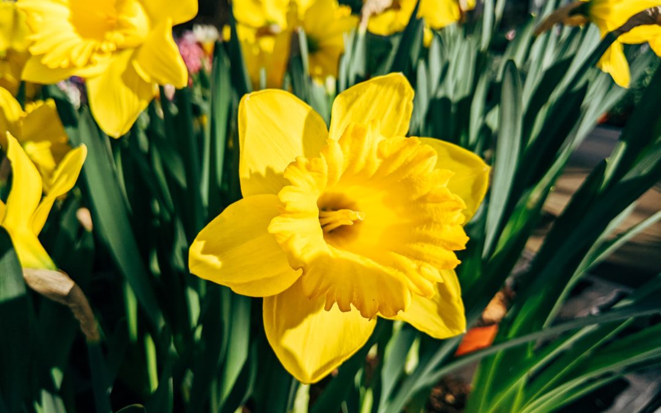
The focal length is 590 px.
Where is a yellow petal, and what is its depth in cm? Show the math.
Position in the image: (312, 333)
Edge pixels: (264, 318), (360, 348)
Apparent size = √((360 - 264)² + (348 - 318)²) = 101 px
Real size ≈ 2.9 cm
Distance from the camera = focal length × real size / apparent size = 590 × 2.9 / 101 = 16.9 cm
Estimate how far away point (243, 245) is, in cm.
16.4
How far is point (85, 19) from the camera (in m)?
0.211
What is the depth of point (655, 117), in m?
0.218
